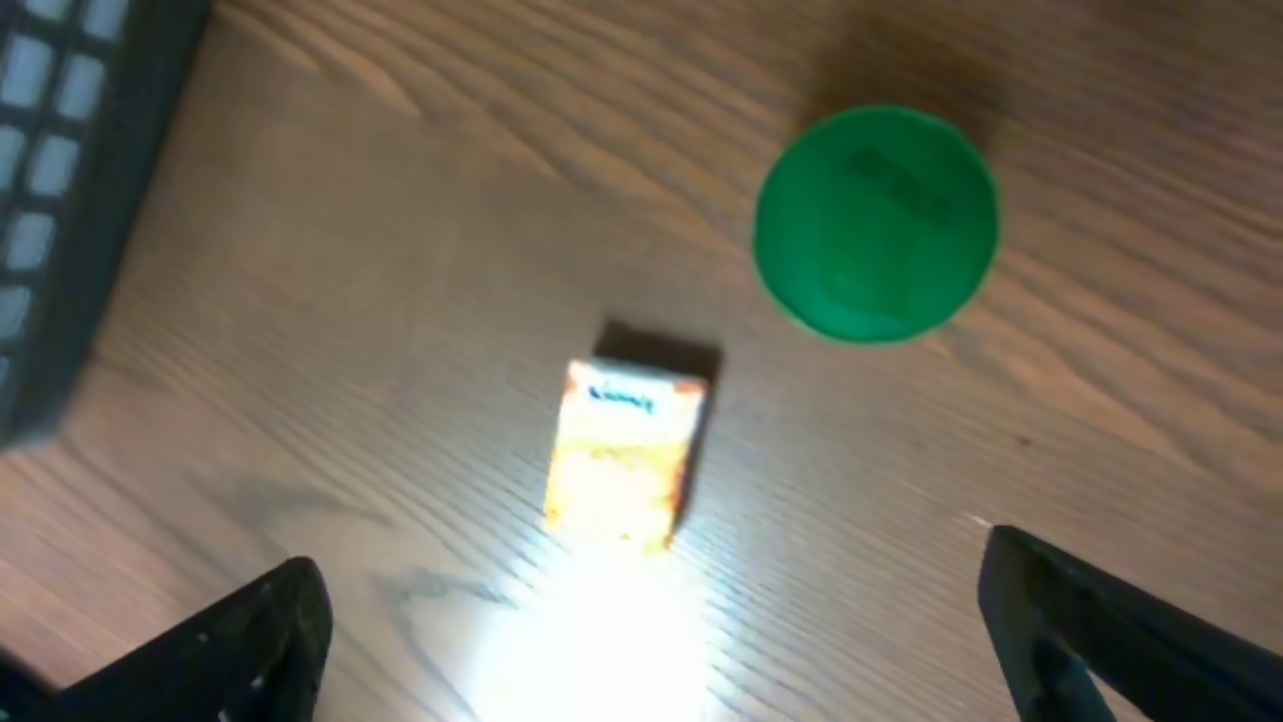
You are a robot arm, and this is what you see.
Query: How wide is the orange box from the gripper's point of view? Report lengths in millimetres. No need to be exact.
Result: 53 mm
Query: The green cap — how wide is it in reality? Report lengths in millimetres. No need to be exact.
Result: 63 mm
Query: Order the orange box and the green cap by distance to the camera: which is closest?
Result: the green cap
